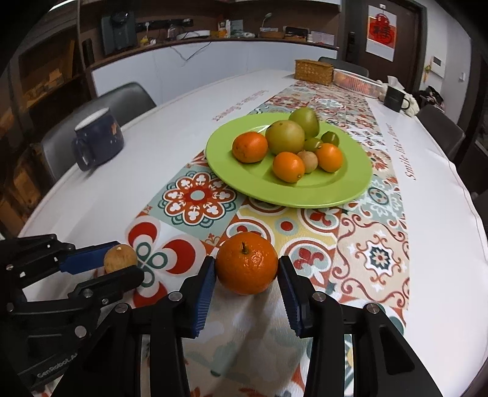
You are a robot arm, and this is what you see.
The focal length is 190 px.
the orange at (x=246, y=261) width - 4 centimeters
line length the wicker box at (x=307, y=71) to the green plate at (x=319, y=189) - 73 centimeters
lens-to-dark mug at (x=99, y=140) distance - 23 centimeters
